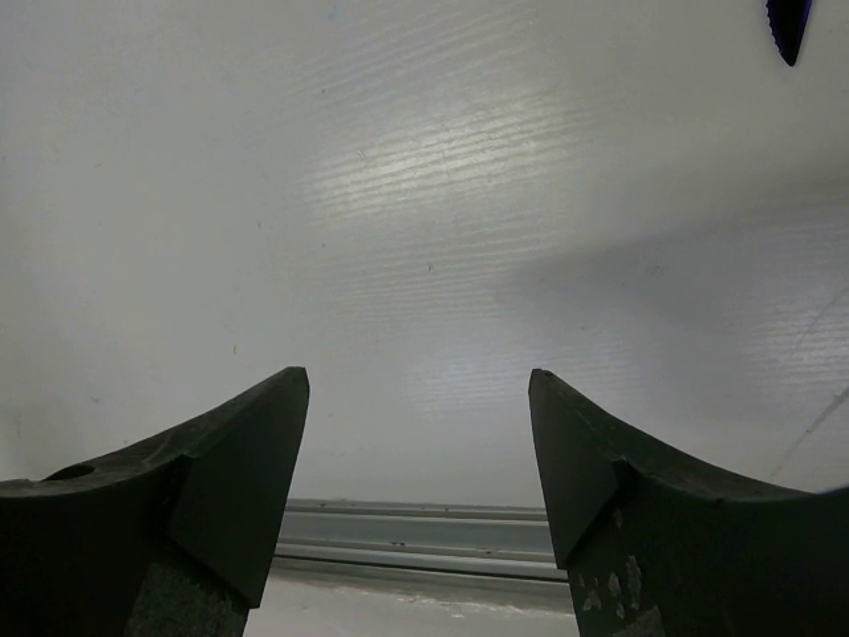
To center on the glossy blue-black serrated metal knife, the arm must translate right.
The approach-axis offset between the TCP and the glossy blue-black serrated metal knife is 10.2cm.
